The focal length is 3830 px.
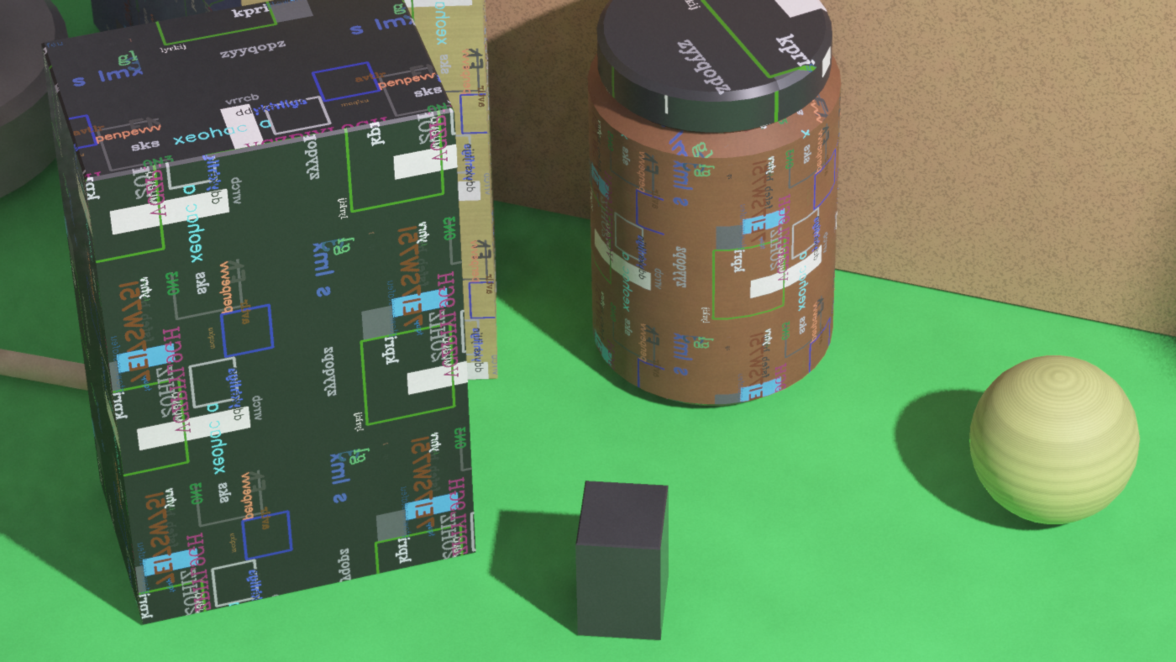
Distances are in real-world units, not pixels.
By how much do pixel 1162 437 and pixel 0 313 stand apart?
364mm

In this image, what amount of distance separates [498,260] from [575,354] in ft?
0.171

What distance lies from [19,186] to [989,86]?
32.3cm

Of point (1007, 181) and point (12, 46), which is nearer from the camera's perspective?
point (1007, 181)

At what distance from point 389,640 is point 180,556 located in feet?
0.211

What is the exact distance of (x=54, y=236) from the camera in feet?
4.053

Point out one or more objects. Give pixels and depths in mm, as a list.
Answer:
- ball [1054,439]: 1092 mm
- box [267,296]: 1035 mm

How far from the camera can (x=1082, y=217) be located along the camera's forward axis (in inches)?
46.02

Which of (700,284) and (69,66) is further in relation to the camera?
(700,284)

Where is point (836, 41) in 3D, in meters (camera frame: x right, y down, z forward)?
(0.075, -0.088, 1.157)

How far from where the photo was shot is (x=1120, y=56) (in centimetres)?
112.7

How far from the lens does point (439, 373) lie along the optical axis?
3.513 ft

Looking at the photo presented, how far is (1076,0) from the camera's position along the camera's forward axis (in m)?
1.119

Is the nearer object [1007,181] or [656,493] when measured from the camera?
[656,493]

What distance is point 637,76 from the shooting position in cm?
109.5

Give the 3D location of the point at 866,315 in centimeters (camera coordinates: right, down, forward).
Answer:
(8.7, -0.5, 119.9)

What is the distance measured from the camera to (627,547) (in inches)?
42.06

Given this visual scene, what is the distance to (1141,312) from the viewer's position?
118.5 centimetres
